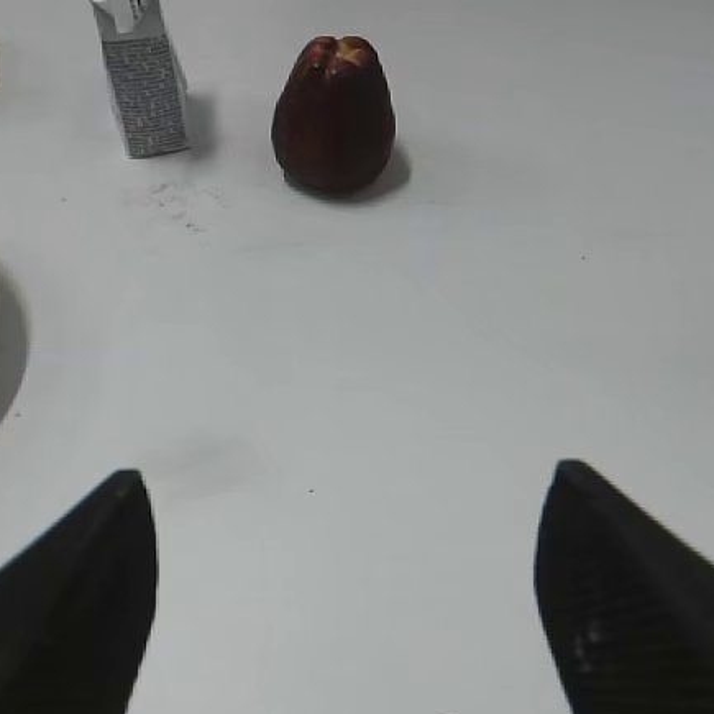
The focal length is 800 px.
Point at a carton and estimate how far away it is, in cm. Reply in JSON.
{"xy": [141, 73], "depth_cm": 49.3}
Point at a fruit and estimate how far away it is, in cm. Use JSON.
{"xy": [332, 114], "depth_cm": 47.0}
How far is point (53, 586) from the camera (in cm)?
8.3
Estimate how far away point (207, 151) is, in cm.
54.4
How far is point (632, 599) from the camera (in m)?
0.09
